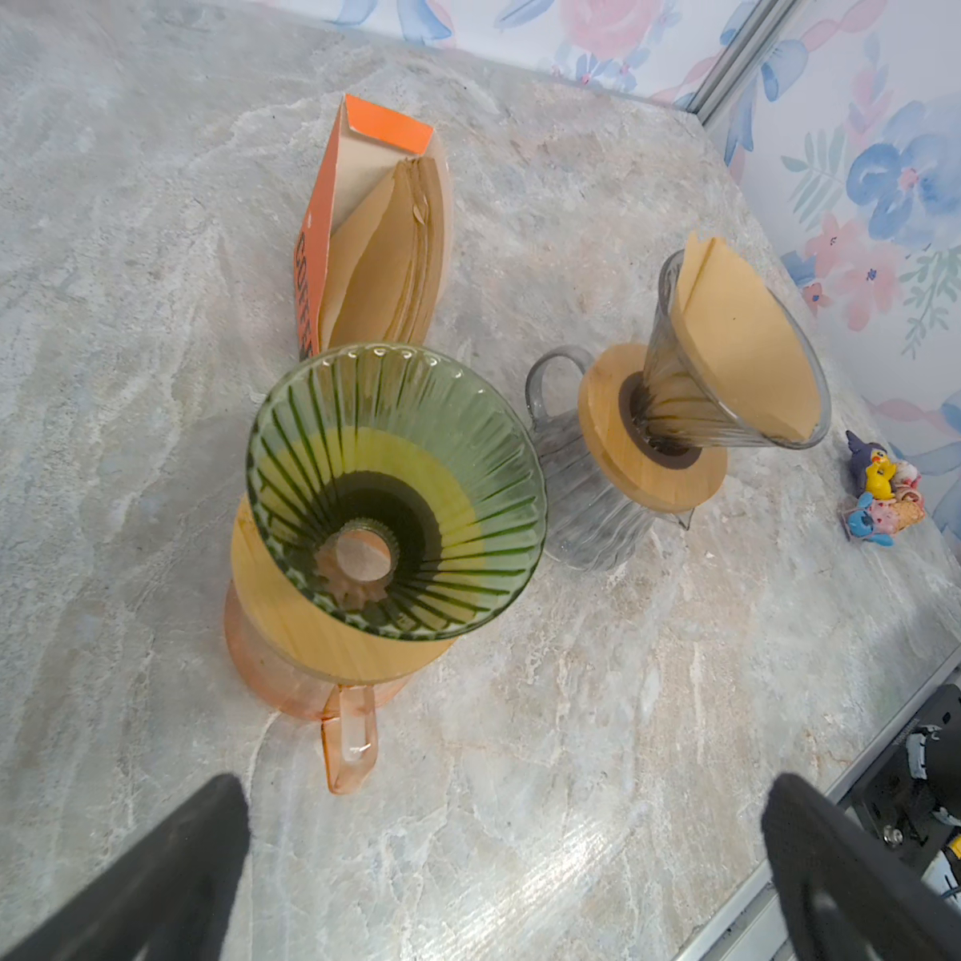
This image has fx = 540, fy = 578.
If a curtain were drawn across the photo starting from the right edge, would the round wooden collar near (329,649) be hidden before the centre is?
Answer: no
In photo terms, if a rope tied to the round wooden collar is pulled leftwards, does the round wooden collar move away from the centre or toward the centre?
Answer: away from the centre
